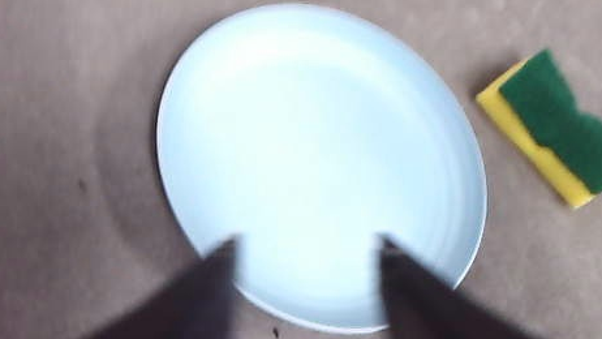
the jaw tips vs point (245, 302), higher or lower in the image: higher
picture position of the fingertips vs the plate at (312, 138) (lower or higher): lower
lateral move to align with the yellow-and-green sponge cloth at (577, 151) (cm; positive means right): +18.8
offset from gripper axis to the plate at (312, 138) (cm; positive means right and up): (+0.2, -5.8)
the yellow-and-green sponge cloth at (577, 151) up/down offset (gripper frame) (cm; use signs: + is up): -8.5
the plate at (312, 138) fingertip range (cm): 23.2
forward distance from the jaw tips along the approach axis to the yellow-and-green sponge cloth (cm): 26.9
